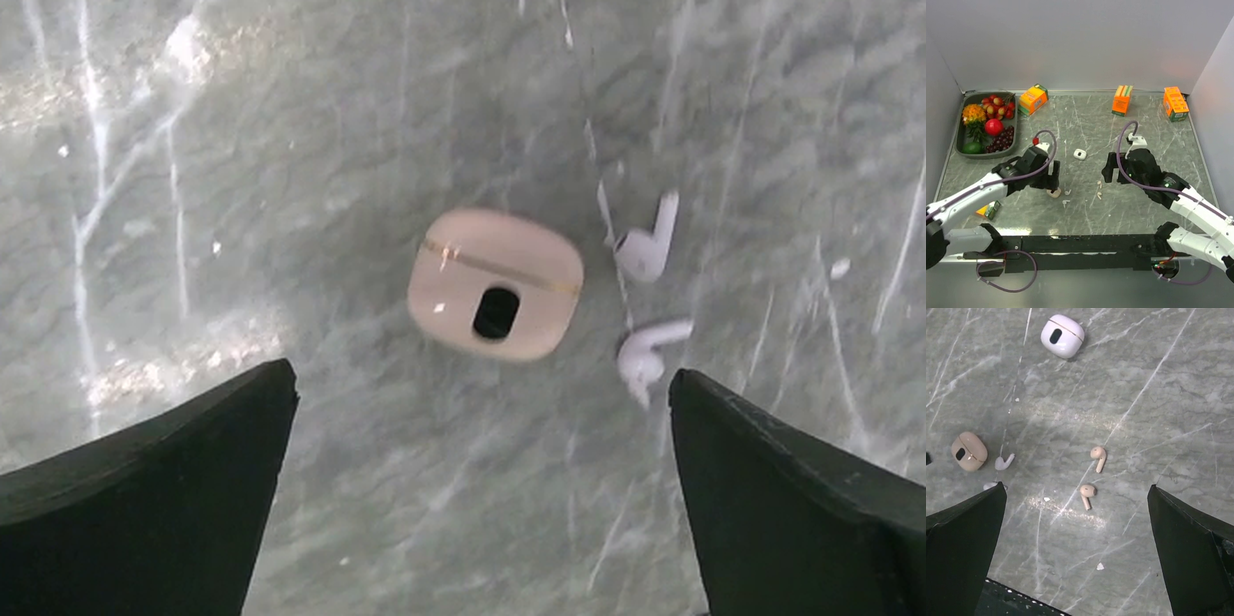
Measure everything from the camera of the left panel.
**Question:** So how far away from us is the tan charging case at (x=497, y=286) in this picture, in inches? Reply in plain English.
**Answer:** The tan charging case at (x=497, y=286) appears at a camera distance of 8.3 inches.

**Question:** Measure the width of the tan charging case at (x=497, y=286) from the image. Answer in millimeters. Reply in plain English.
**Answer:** The tan charging case at (x=497, y=286) is roughly 52 millimeters across.

